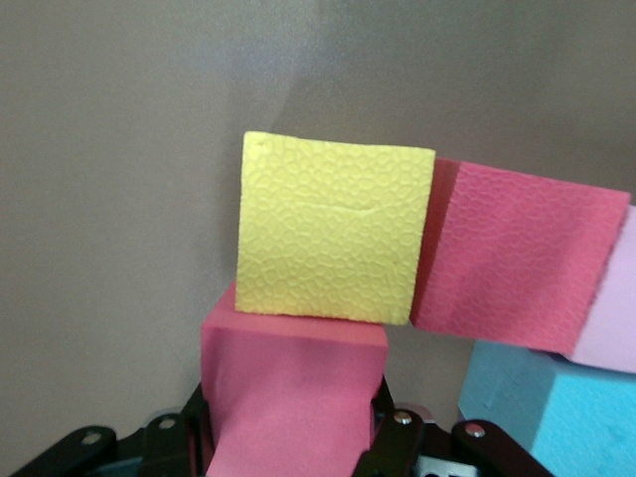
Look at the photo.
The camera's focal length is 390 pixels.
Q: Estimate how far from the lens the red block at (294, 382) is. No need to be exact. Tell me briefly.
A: From where the picture was taken, the red block at (294, 382) is about 12 centimeters away.
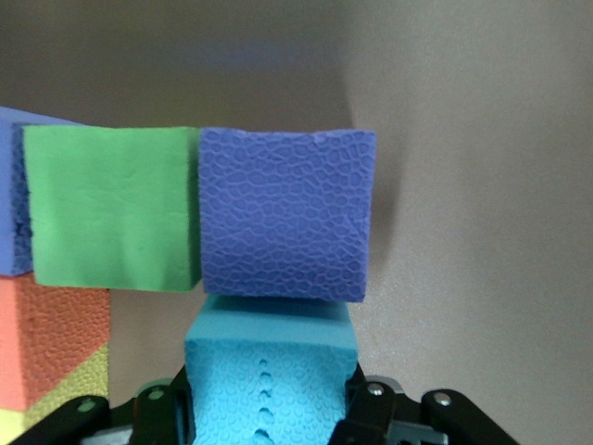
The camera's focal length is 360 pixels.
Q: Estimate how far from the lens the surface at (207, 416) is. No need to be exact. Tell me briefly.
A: From where the picture was taken, the surface at (207, 416) is about 12 centimeters away.
